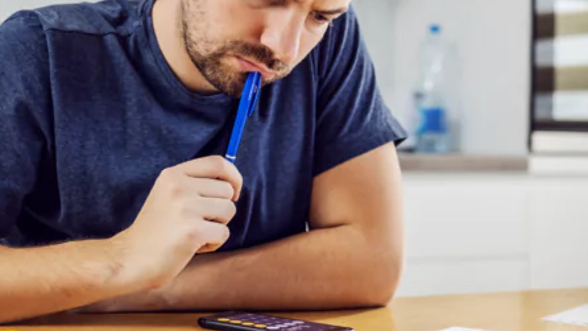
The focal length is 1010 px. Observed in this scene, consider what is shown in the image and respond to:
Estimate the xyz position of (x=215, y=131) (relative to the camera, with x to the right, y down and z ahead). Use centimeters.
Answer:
(-10, -4, 130)

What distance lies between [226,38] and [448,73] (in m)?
2.04

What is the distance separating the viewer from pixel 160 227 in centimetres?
99

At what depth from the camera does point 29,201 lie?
1.29 meters

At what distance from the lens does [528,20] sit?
9.26ft

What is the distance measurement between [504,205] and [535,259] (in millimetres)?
188

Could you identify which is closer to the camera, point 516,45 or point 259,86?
point 259,86

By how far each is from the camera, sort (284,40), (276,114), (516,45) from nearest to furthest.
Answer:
(284,40), (276,114), (516,45)

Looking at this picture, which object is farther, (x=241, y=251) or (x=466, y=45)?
(x=466, y=45)

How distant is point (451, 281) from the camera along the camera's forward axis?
2672 millimetres

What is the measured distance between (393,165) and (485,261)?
143cm

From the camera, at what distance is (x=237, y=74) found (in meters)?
1.19

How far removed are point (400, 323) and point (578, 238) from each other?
194cm

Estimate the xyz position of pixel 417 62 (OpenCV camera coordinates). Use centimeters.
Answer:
(39, -33, 325)

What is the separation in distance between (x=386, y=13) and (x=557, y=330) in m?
2.36

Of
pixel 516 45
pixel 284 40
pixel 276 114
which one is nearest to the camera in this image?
pixel 284 40

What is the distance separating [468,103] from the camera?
120 inches

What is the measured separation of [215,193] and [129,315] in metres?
0.17

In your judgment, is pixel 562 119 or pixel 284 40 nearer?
pixel 284 40

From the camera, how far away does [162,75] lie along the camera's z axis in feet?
4.19

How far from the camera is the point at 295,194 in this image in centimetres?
137

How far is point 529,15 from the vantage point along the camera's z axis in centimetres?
282

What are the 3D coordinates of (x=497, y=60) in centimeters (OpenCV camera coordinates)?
(58, -30, 293)
